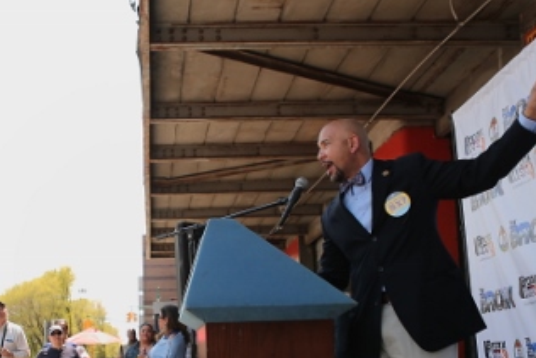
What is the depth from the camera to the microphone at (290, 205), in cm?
373.0
